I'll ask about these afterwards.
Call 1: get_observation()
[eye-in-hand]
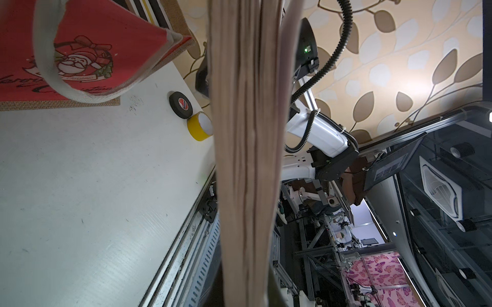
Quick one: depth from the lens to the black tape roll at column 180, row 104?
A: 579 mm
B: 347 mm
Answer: A
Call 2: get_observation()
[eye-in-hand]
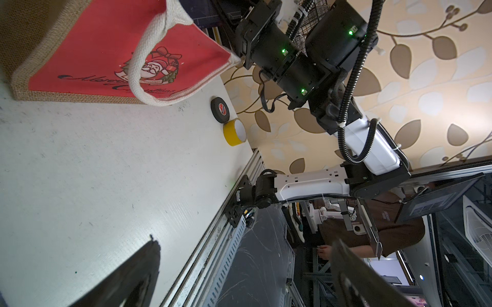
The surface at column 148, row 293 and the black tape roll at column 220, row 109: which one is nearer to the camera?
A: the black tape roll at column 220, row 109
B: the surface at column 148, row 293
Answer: B
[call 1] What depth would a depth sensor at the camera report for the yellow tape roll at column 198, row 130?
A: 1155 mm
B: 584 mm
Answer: B
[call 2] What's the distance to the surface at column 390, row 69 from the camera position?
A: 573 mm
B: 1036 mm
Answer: A
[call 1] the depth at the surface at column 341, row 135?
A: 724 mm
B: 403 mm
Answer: B
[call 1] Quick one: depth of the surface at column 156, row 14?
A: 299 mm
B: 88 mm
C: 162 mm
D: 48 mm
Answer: A
